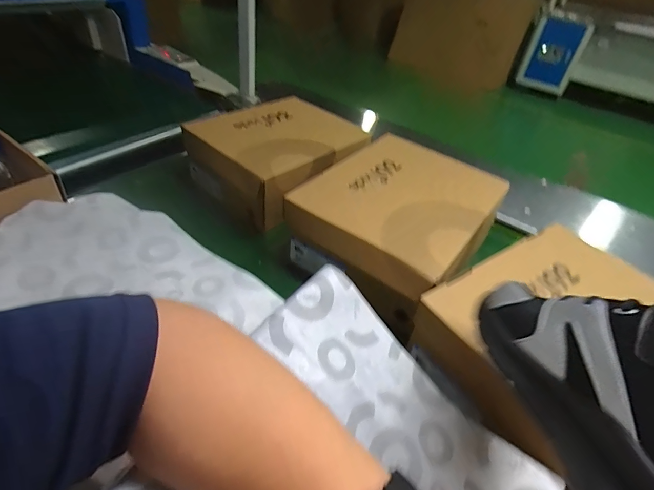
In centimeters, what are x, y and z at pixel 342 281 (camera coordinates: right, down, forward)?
(1.4, 3.4, 34.4)

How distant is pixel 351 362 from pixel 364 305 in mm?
59

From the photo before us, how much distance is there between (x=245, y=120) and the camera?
695 mm

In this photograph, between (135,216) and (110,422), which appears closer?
(110,422)

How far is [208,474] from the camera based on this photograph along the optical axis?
0.585 feet

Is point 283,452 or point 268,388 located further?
point 268,388

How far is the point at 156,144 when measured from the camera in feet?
2.60

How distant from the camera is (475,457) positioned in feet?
1.05

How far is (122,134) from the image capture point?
2.757 feet

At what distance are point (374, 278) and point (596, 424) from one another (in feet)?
1.07

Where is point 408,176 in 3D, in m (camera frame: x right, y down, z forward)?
(0.134, -0.113, 0.617)

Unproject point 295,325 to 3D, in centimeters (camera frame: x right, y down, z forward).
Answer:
(-2.6, 6.5, 30.3)

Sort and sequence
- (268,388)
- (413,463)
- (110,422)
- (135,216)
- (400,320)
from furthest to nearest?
(400,320), (135,216), (413,463), (268,388), (110,422)

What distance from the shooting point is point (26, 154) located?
463 mm

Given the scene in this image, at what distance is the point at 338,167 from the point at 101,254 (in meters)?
0.35

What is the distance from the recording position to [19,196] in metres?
0.42

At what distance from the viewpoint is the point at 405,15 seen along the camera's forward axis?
2455mm

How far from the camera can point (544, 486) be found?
12.46 inches

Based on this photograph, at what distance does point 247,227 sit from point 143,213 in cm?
20.9

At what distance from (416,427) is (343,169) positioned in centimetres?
39.3

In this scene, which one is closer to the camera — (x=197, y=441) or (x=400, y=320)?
(x=197, y=441)

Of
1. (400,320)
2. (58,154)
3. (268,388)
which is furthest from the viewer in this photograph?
(58,154)

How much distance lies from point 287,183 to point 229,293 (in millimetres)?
261
